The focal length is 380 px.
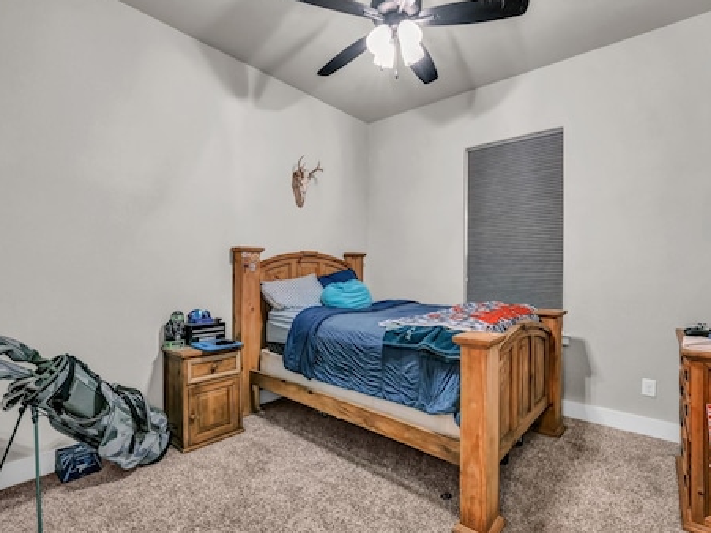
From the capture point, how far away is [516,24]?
9.03 feet

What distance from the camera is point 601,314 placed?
3030 millimetres

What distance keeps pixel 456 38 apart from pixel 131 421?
3407 millimetres

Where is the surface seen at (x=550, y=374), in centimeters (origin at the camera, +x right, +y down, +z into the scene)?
(141, 79, 279)

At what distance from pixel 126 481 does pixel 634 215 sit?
3.81m

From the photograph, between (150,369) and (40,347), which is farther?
(150,369)

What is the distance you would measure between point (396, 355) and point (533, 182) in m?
2.19

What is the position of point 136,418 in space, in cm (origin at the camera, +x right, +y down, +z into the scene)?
(-132, 92, 226)

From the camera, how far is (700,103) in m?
2.67

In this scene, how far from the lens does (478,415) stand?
1.70 m

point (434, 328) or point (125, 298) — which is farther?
point (125, 298)

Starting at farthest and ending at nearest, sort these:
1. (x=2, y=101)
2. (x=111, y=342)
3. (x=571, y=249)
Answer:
1. (x=571, y=249)
2. (x=111, y=342)
3. (x=2, y=101)

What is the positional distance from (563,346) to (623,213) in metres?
1.13

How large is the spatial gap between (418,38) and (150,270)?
89.6 inches

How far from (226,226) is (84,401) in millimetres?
1661

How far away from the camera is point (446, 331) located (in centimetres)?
204

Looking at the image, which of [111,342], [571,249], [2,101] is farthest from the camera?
[571,249]

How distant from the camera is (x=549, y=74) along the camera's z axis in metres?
3.27

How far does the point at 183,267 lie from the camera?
9.49 ft

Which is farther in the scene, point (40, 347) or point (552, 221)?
point (552, 221)

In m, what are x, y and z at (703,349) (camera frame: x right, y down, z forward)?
(1.57, 0.38, 1.76)

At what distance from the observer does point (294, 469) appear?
2.30 m

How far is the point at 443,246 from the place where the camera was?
13.0 feet
